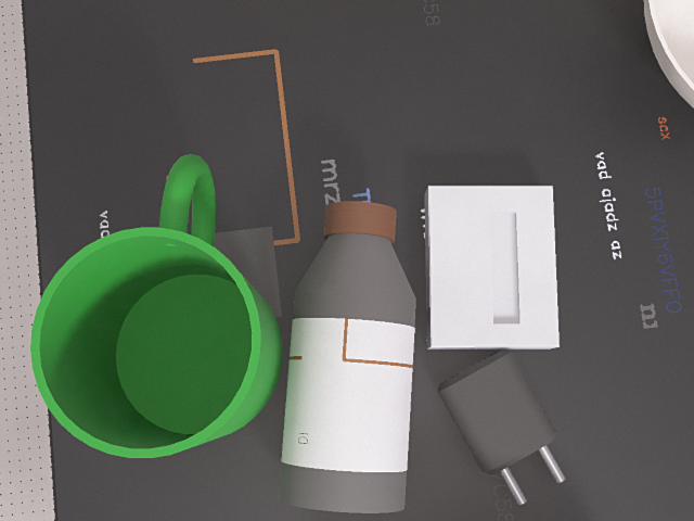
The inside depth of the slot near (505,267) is 0.3 centimeters.
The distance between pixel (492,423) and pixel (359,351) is 7.2 centimeters.
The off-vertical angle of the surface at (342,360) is 82 degrees.
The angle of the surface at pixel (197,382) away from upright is 90 degrees.
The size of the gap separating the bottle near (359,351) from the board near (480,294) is 0.8 centimeters.
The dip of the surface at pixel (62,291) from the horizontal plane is 90 degrees.
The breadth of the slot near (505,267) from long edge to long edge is 1.1 centimeters.
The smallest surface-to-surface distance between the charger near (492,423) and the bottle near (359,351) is 1.5 centimeters.
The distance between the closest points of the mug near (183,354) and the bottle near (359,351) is 0.5 centimeters.
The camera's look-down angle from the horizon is 81 degrees.
